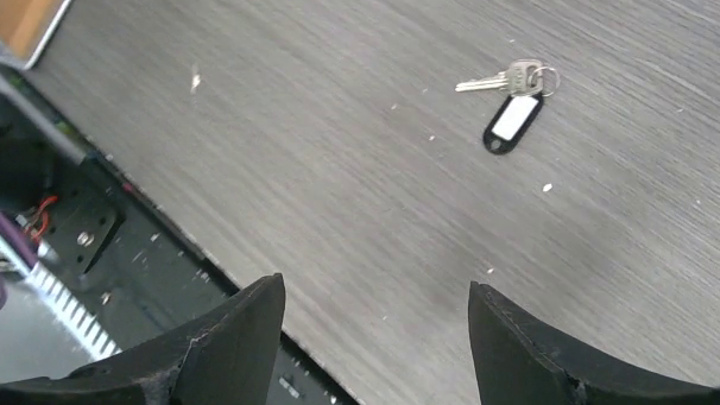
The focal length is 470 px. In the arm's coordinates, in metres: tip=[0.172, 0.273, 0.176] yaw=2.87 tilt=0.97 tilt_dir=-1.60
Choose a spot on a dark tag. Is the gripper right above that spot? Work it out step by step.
Dark tag: at (516, 114)
Where the gripper would land: (459, 279)
Error right in the image ≈ 0.037 m
Error up in the image ≈ 0.103 m
Image right, in the arm's axes = (cos(yaw), sin(yaw)) = (cos(2.87), sin(2.87)) = (-0.963, 0.268)
Image up, in the arm's axes = (-sin(yaw), cos(yaw)) = (-0.268, -0.963)
Move = error right * image right + error up * image up = 0.037 * (-0.963, 0.268) + 0.103 * (-0.268, -0.963) = (-0.063, -0.089) m
Goal = tip + move = (0.172, 0.273) + (-0.063, -0.089) = (0.109, 0.184) m
Length of the move = sqrt((-0.063)^2 + (-0.089)^2) = 0.109 m
Lined up (within 0.02 m)? 0.109 >= 0.02, so no
